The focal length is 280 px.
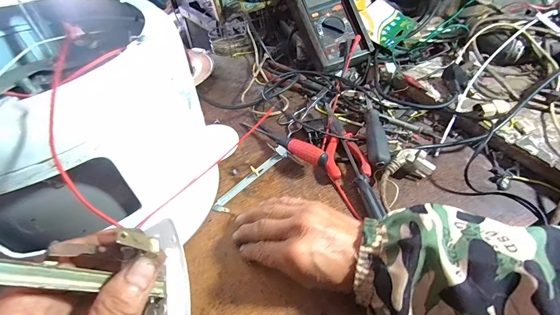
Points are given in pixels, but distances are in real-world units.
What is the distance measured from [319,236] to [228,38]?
515 mm

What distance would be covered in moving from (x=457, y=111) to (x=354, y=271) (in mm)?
314

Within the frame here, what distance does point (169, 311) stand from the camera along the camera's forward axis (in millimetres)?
190

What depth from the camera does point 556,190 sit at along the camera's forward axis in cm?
34.4

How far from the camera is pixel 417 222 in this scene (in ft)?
0.788

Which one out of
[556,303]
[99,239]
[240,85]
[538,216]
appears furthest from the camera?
[240,85]

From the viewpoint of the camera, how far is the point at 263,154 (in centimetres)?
40.6

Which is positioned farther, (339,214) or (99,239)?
(339,214)

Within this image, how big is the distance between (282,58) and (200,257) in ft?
1.398

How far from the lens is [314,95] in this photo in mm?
491

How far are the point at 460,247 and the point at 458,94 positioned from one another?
0.294 meters

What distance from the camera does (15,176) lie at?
0.545 ft

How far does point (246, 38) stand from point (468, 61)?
0.434m

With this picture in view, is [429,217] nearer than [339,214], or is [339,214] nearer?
[429,217]

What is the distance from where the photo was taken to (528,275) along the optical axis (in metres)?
0.208

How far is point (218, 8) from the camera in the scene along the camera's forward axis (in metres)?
0.519

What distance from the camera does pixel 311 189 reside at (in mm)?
365

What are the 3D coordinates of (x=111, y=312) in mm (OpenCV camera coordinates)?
(-90, 83, 149)

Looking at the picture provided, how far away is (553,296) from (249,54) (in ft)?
1.930

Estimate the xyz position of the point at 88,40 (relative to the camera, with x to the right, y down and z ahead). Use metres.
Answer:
(-0.203, -0.124, 0.296)

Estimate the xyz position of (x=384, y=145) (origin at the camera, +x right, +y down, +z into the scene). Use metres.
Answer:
(0.139, -0.016, 0.371)

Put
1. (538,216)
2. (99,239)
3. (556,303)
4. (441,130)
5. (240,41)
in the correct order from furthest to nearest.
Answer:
(240,41) > (441,130) > (538,216) > (556,303) > (99,239)

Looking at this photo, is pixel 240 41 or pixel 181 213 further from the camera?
pixel 240 41
